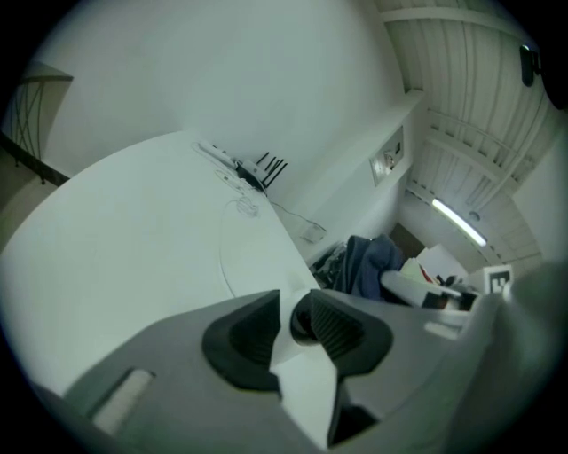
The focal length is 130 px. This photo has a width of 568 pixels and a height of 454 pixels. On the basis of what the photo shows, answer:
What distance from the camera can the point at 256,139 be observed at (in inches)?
30.17

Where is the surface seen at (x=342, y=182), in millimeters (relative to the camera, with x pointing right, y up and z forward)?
(446, 365, 1048)

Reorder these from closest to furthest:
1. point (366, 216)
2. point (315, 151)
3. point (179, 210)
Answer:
point (179, 210)
point (315, 151)
point (366, 216)

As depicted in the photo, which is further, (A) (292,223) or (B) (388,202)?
(B) (388,202)

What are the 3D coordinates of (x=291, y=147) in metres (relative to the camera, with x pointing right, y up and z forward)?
(0.019, 0.570, 0.894)

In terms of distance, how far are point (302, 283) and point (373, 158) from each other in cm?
123.0

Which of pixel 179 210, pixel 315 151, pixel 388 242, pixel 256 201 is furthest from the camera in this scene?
pixel 315 151

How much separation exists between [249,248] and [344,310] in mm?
260

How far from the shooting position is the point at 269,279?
26.6 centimetres

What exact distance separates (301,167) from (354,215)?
0.92m

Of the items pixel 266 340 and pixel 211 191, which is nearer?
pixel 266 340

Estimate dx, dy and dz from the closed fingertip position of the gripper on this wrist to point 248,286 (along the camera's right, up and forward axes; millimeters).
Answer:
(-77, -52, 103)

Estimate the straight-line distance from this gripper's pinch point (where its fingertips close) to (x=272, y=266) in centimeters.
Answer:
20.9

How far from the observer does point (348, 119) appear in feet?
2.91

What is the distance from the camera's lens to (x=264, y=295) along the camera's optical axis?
0.10 meters

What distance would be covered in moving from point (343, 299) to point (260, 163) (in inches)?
37.85

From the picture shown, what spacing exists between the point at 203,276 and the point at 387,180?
6.088 feet

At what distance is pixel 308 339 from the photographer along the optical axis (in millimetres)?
121

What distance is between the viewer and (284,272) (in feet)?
1.07

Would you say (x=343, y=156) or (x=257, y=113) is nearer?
(x=257, y=113)

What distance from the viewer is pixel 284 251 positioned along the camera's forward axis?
415mm

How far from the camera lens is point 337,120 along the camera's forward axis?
2.843 ft

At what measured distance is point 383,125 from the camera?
0.91 meters

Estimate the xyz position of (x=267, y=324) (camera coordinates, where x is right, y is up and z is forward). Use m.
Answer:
(-0.016, -0.076, 0.087)

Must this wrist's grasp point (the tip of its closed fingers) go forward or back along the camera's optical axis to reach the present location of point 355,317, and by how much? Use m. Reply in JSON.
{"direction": "back", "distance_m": 0.050}

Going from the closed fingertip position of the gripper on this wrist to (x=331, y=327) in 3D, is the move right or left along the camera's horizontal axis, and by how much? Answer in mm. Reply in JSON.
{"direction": "right", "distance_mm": 23}

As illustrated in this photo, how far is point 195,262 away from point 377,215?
2566mm
